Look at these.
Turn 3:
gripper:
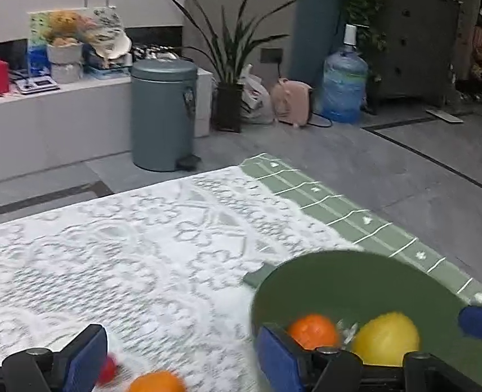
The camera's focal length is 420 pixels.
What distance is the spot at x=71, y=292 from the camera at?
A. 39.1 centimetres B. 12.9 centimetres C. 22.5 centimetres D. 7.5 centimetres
A.
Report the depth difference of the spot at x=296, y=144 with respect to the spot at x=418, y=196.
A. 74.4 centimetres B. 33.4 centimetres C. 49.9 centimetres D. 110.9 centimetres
B.
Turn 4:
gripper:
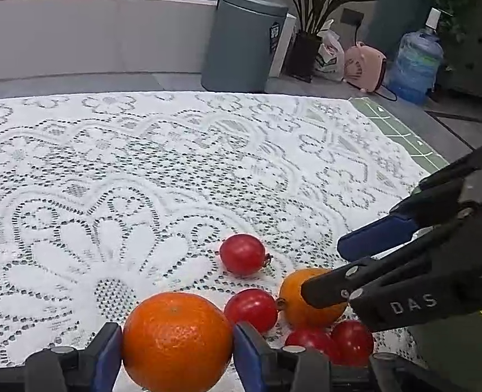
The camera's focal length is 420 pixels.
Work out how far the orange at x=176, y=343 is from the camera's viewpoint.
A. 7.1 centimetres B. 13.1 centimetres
B.
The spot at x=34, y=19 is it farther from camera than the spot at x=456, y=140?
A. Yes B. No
B.
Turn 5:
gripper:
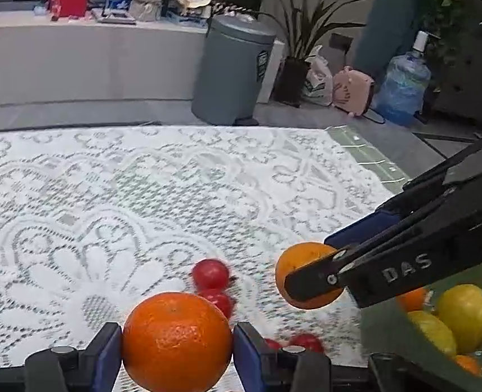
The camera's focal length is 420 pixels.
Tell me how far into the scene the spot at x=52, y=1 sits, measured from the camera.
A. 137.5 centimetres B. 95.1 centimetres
A.
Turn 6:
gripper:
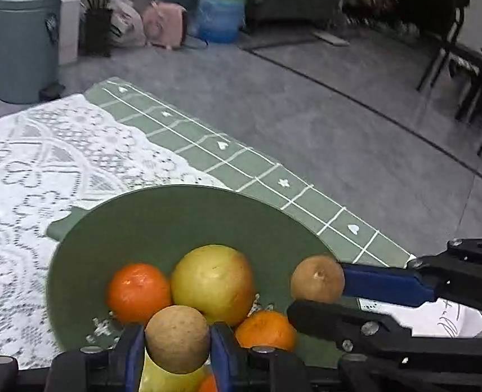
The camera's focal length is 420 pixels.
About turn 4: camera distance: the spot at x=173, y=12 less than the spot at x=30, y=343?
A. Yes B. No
B.
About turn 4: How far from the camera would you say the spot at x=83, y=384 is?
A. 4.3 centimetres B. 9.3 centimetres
B.
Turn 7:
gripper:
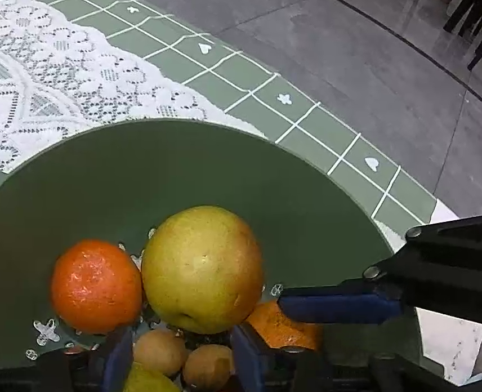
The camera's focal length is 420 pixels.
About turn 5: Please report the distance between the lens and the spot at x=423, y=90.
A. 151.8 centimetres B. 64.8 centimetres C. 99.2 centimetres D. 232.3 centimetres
D.
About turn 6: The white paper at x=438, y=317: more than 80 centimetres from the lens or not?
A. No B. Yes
A.
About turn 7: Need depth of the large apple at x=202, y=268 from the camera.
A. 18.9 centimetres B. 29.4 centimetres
A.
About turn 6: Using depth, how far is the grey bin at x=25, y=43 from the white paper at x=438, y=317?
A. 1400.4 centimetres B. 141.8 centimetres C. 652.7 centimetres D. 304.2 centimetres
B.
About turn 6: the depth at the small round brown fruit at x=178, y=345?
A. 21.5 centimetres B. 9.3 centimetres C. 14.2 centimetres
C.
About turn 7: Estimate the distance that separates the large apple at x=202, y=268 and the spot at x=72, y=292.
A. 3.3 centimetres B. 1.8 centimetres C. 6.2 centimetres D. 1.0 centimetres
C.
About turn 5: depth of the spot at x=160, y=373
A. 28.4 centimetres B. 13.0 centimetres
B.
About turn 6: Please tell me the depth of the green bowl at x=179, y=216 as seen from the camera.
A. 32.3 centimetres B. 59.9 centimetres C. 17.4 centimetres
A.
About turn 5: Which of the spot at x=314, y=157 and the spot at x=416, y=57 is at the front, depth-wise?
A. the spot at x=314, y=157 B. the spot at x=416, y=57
A.
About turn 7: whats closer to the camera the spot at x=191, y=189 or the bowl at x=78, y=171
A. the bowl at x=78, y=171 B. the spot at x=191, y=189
A.
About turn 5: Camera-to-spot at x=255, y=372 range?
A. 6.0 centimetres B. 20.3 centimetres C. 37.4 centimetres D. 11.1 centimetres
D.
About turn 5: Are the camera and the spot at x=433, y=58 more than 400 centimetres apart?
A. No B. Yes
A.
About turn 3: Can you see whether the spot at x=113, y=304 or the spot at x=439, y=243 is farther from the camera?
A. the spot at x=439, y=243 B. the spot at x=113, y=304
A.
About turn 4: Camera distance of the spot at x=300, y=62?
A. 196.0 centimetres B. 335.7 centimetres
A.
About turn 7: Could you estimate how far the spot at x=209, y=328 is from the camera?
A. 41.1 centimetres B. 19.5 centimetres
B.
